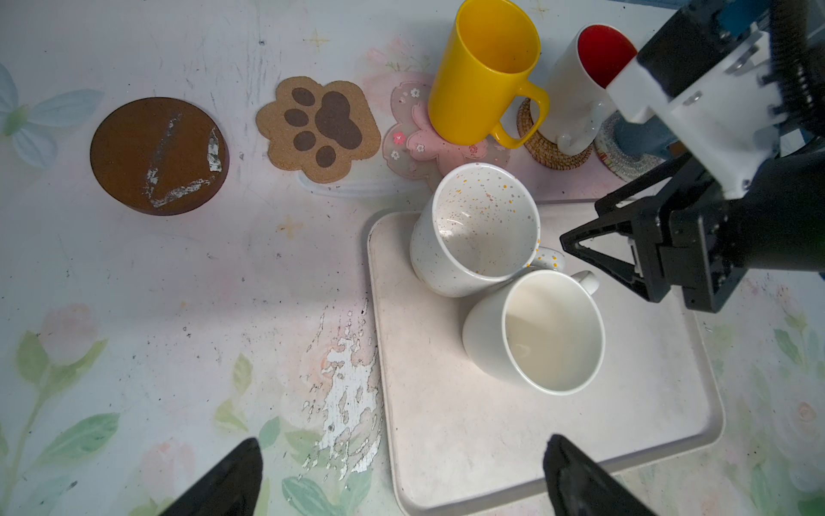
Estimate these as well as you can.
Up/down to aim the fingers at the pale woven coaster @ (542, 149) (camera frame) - Up.
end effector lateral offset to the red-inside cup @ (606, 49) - Right: 0.211 m.
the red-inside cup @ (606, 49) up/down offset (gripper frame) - Up: 0.148 m.
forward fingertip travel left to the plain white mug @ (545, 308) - 0.145 m.
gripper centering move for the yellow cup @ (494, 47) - Right: 0.091 m, then up: 0.147 m.
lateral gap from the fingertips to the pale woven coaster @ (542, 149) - Right: 0.174 m.
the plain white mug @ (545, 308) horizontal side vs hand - Right.
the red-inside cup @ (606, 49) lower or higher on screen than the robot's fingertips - Higher.
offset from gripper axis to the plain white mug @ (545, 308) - Right: 0.121 m, then down: 0.048 m.
